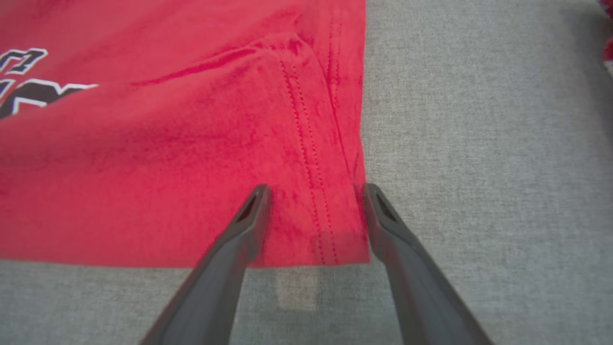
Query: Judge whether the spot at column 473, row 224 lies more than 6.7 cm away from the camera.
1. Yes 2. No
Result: 1
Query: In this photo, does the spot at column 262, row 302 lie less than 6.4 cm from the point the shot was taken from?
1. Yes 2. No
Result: 2
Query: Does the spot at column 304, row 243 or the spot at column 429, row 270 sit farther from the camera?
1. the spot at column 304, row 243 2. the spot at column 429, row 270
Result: 1
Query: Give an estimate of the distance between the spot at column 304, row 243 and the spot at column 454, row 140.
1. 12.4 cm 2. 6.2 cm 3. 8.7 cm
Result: 3
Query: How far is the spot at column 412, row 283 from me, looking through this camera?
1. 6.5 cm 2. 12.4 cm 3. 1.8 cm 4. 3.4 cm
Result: 1
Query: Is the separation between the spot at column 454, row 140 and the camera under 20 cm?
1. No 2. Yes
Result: 2
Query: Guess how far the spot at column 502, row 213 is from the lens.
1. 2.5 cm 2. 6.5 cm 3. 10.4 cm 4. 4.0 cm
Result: 3
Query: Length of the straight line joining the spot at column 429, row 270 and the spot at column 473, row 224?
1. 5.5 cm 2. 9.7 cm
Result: 1
